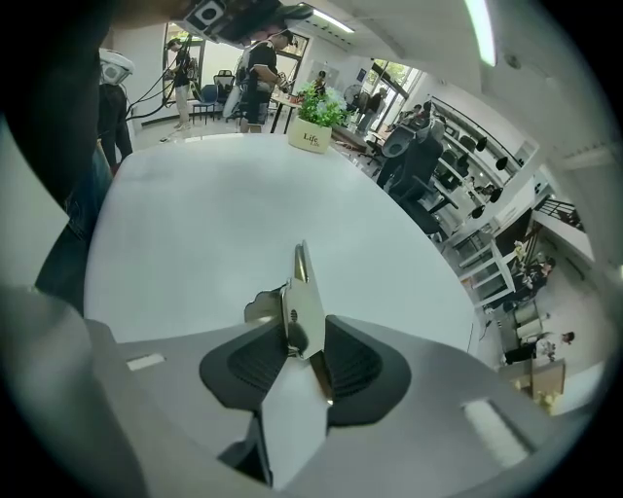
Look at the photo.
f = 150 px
How far back from the lens is the cream plant pot at 310,140? (in centimeters) Digits only.
=> 36.3
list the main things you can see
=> white table, potted plant, gripper jaws, people, chairs, ceiling lights
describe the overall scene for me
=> Wide fisheye view across a mostly empty white table, with the gripper's jaws in the foreground. A potted plant sits near the table's far edge. Behind it is a bright, busy room with several people, chairs and windows.
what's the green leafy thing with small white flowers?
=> a potted plant
